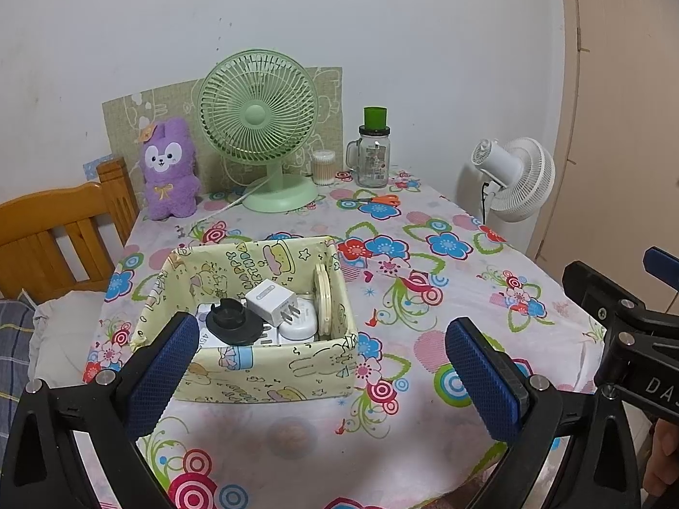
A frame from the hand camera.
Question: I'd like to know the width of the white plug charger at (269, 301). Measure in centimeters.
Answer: 5.8 cm

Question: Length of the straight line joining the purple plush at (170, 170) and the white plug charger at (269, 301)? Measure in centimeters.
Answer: 41.5 cm

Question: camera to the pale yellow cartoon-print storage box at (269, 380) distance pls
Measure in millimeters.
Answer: 227 mm

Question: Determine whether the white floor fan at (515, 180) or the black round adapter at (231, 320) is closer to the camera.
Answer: The black round adapter

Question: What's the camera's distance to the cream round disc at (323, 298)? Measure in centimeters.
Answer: 29.2 cm

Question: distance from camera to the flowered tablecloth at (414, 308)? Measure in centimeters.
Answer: 36.9 cm

